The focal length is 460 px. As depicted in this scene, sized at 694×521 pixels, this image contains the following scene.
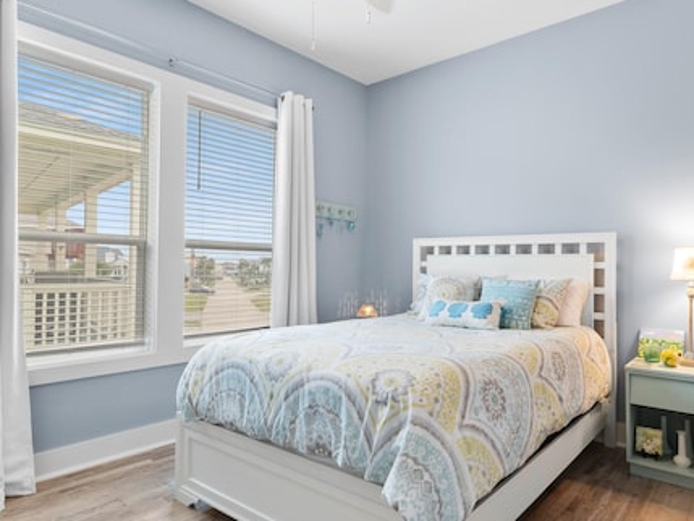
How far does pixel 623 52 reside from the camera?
291 cm

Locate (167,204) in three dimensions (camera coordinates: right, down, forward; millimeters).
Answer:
(-1152, -358, 3289)

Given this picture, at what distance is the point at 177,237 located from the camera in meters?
3.32

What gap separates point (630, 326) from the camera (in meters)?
2.77

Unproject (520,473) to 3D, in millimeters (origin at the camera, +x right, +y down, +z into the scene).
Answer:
(704, 864, 1758)

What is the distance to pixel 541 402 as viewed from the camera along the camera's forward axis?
1.91 meters

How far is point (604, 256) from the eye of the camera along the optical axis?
289 centimetres

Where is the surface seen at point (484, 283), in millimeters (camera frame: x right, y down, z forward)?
(920, 158, 2966)

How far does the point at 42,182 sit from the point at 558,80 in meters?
3.34

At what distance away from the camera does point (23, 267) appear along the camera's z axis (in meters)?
2.84

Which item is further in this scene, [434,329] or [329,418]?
[434,329]

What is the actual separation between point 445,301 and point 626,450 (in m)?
1.36

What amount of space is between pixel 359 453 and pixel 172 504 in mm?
1334

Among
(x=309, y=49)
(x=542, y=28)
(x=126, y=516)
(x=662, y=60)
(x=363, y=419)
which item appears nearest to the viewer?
(x=363, y=419)

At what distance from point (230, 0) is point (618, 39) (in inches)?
103

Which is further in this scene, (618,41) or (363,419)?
(618,41)

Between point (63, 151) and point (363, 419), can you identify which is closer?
point (363, 419)

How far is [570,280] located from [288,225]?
2.13 metres

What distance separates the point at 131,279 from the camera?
3247mm

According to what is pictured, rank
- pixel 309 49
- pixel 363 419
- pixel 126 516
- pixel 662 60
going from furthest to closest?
pixel 309 49, pixel 662 60, pixel 126 516, pixel 363 419

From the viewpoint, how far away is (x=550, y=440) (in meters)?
2.09

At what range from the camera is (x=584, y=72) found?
309cm

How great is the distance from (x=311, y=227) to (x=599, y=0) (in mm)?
2608
